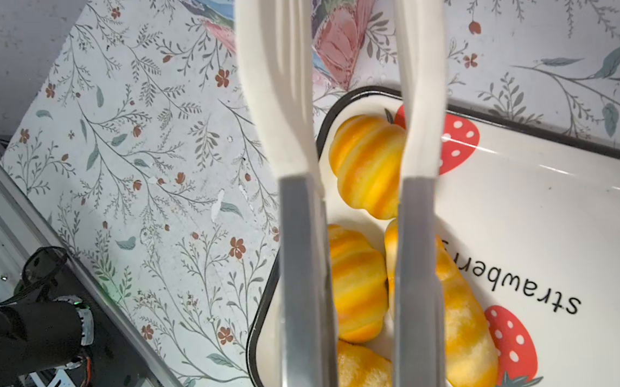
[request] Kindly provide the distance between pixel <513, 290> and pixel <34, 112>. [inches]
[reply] 22.8 inches
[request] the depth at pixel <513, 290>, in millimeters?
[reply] 245 millimeters
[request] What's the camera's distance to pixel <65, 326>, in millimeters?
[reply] 389 millimeters
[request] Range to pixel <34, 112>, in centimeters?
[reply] 52.2 centimeters
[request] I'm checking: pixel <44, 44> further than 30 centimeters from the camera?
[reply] yes
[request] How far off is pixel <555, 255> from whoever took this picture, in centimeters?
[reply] 23.7 centimeters
